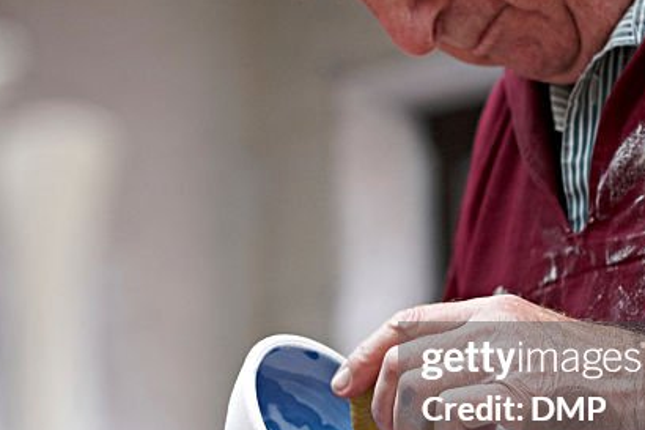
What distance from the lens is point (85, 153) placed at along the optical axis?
0.63 metres

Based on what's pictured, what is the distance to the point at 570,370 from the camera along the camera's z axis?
1.16 m

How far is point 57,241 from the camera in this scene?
63cm

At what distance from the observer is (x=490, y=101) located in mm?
1773

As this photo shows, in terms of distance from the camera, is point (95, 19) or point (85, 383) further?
point (95, 19)

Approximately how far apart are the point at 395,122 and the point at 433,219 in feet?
0.71

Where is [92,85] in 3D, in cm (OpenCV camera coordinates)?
(-46, -26, 391)

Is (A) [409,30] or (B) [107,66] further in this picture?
(B) [107,66]

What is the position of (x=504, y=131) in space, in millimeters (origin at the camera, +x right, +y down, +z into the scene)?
(159, -73, 1737)

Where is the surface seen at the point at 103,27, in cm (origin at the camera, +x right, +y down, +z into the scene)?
(-44, -37, 394)

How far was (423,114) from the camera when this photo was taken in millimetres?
4046

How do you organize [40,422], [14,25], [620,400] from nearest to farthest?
[40,422], [620,400], [14,25]

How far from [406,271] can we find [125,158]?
608 mm

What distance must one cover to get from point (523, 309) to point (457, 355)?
66 millimetres

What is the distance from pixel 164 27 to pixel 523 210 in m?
2.47

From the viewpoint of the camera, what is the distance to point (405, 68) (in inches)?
152

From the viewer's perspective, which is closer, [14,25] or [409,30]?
[409,30]

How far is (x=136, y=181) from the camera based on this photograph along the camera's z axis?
3.93 metres

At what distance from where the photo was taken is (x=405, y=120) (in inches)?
159

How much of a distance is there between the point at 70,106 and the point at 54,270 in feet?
10.6

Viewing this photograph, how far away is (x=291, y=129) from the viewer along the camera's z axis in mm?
4055

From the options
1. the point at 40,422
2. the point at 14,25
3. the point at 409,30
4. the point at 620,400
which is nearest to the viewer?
the point at 40,422

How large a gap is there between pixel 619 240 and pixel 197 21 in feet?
8.70
